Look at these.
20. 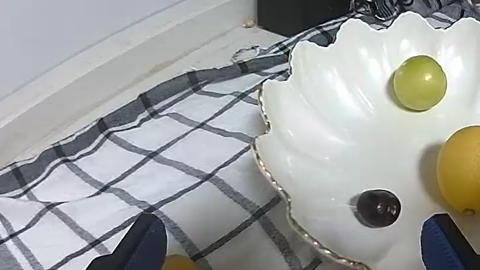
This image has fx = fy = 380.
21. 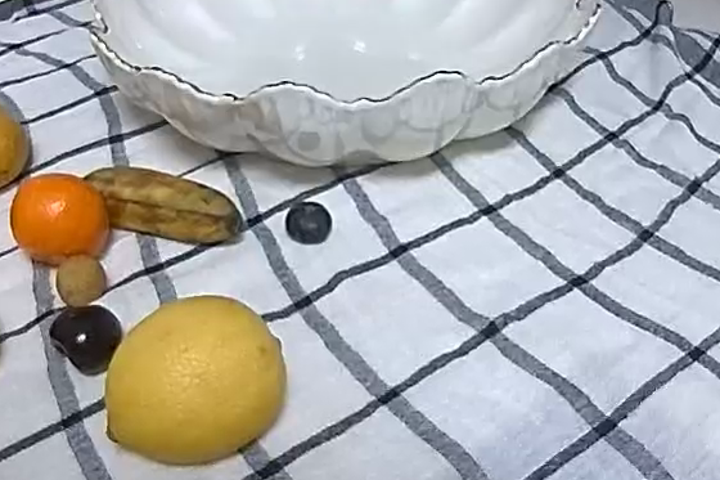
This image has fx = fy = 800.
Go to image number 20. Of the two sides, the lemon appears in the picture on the right.
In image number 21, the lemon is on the left.
